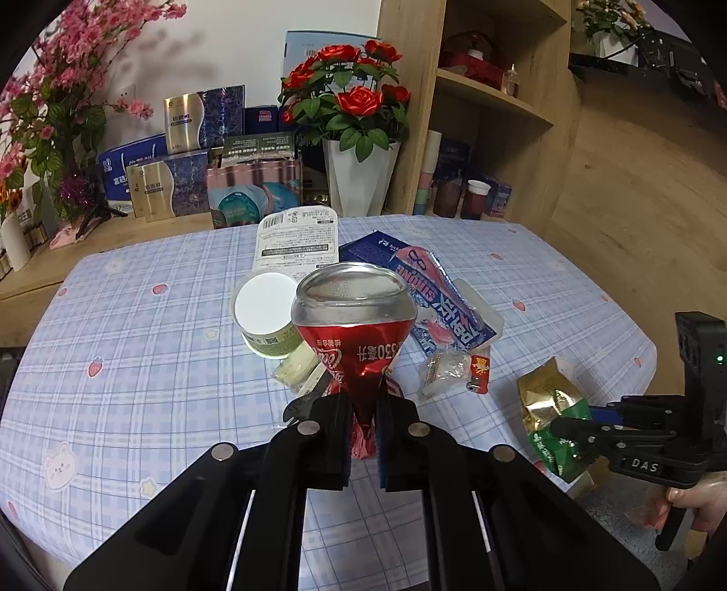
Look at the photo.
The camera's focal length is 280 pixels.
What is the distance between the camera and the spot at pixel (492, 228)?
0.658 meters.

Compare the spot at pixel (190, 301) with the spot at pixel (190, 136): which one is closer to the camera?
The spot at pixel (190, 301).

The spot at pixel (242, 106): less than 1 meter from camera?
Yes.

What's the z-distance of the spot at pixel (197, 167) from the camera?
0.543 meters.

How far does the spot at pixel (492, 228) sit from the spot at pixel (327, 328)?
0.694 meters.

